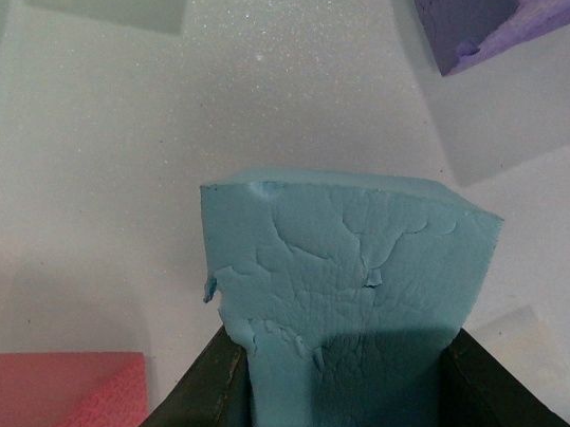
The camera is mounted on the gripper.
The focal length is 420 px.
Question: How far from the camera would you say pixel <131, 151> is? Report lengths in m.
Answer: 0.145m.

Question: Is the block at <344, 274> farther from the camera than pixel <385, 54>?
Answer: No.

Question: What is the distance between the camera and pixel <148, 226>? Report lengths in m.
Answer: 0.146m.

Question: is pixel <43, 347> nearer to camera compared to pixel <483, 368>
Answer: No.

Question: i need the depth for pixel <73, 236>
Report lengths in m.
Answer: 0.148m.

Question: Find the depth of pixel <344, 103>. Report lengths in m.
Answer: 0.139m.

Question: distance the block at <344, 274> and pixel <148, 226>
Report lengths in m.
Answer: 0.092m.

